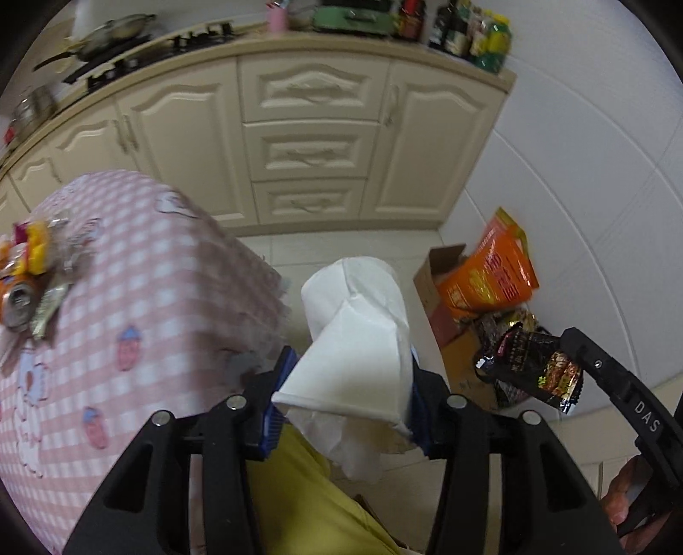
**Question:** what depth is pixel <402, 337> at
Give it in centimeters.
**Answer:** 8.4 cm.

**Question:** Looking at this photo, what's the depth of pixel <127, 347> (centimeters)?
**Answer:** 12.5 cm.

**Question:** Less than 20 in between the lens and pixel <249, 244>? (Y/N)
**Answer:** N.

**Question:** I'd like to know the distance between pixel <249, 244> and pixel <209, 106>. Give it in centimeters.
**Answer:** 60.5 cm.

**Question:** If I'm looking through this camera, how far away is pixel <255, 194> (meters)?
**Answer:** 0.856 m.

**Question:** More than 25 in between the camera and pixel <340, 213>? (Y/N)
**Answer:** Y.

